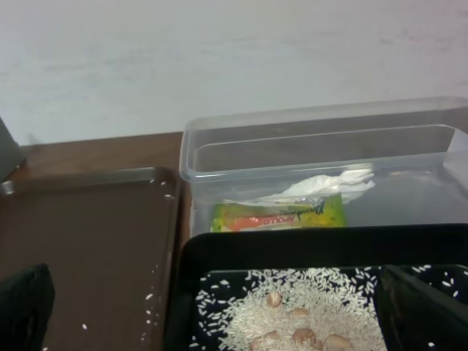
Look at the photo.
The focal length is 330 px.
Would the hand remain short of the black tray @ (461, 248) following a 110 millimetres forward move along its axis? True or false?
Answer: True.
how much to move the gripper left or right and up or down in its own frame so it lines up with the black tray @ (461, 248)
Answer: 217 millimetres right, 104 millimetres down.
